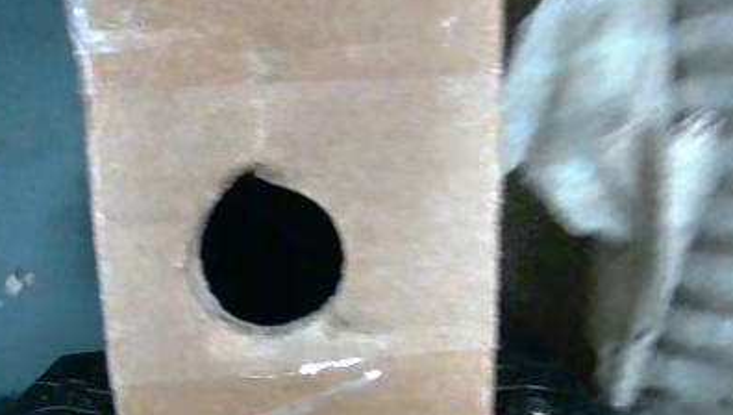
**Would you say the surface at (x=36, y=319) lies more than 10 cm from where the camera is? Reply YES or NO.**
YES

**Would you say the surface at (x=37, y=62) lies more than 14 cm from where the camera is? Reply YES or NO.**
YES

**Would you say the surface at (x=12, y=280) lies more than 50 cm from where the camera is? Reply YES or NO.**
NO

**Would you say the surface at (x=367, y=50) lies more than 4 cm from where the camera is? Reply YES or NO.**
YES

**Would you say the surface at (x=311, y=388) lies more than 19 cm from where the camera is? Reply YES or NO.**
NO

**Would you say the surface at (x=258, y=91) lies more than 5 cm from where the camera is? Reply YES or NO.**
YES

